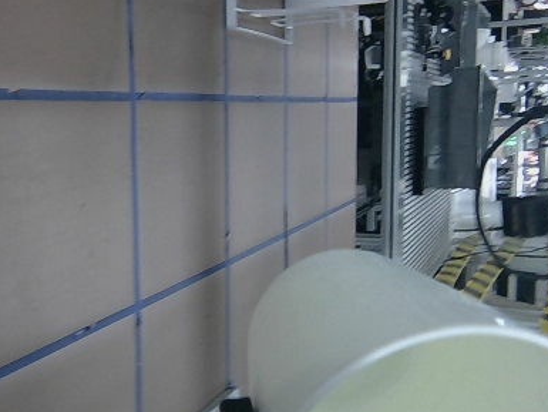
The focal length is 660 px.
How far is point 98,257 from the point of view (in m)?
0.684

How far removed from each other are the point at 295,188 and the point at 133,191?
537 mm

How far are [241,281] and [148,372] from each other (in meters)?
0.274

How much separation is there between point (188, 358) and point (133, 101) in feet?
1.170

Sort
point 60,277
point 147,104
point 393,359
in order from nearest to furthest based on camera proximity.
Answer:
point 393,359
point 60,277
point 147,104

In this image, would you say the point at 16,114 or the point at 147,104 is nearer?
the point at 16,114

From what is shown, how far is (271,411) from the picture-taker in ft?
0.463

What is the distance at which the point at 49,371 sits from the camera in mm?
618

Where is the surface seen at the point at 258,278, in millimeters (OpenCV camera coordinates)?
(-26, 119, 1090)

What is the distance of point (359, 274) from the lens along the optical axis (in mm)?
173

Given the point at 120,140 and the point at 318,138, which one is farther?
the point at 318,138

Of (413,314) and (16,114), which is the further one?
(16,114)

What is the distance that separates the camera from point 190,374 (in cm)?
88.7

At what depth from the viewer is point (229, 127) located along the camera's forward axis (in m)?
0.969

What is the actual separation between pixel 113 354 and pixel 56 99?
28.7 centimetres

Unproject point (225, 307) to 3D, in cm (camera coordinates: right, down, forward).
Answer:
(-7.2, 15.0, 97.8)

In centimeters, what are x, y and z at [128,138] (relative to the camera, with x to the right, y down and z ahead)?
(-16.2, -7.5, 72.7)

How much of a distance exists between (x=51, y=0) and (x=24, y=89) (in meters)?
0.094

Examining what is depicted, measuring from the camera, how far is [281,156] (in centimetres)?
116.2

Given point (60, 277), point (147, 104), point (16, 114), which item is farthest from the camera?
point (147, 104)

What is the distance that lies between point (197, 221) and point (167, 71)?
8.14 inches

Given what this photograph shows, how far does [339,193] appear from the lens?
4.946ft

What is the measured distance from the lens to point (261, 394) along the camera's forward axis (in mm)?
151
